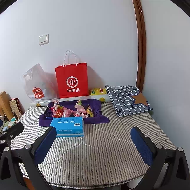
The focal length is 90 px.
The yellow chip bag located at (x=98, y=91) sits 730 mm from the camera.
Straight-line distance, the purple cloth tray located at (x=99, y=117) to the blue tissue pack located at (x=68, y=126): 169 mm.
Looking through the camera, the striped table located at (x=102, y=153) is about 289 mm away.
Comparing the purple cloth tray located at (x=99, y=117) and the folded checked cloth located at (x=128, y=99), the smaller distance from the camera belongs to the purple cloth tray.
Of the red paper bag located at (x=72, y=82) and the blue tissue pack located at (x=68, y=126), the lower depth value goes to the blue tissue pack.
